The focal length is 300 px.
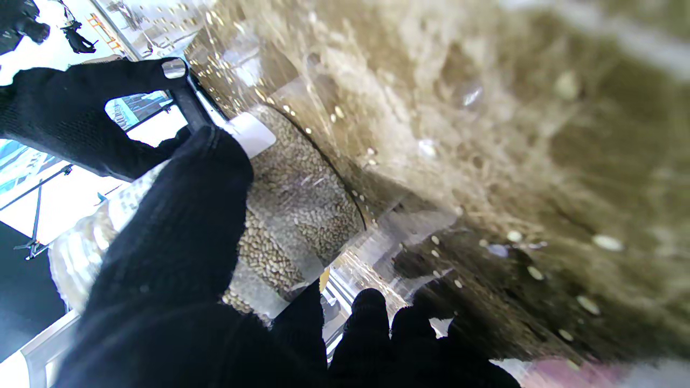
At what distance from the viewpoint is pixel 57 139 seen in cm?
20.5

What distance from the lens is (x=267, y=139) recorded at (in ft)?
0.366

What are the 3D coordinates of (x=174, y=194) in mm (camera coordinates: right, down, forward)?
(-38, -1, 63)

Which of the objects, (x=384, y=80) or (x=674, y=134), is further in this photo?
(x=384, y=80)

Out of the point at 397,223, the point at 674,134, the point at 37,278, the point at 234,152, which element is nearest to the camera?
the point at 674,134

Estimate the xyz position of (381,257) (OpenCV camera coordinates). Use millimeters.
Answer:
(17, 30, 151)

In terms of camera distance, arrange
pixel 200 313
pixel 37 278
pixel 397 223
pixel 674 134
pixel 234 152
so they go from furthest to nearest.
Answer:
1. pixel 37 278
2. pixel 397 223
3. pixel 234 152
4. pixel 200 313
5. pixel 674 134

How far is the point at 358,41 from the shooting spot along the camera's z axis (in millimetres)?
56

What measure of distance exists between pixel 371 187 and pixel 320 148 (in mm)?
27

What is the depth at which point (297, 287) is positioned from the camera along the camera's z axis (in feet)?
0.396

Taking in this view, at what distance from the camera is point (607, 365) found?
0.061m

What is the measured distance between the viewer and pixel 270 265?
0.107 m

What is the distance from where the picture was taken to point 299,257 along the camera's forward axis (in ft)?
0.374

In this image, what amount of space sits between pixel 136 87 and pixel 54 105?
0.052 meters

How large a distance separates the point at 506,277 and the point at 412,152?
3.7 centimetres

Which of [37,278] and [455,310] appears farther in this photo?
[37,278]

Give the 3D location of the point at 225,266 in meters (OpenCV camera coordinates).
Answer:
(-0.028, 0.015, 0.067)

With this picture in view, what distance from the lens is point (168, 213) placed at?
6.1 centimetres

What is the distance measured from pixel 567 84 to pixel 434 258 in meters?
0.071

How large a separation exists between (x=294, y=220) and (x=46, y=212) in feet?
7.604

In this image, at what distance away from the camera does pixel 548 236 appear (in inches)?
1.98

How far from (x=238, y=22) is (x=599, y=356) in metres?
0.129

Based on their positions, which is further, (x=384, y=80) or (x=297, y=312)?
(x=297, y=312)
